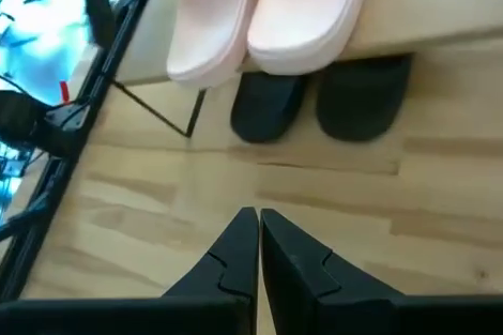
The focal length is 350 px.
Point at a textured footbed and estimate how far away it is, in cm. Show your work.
Pixel: (364, 85)
Endpoints: (317, 97), (404, 97)
Size in pixels = 404 - 317 = 87 px
True size ≈ 8.6 cm
Distance = focal length × true size / size in pixels = 350 × 8.6 / 87 = 34.6 cm
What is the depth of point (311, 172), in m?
0.399
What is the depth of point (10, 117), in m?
0.579
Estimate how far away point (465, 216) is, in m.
0.303
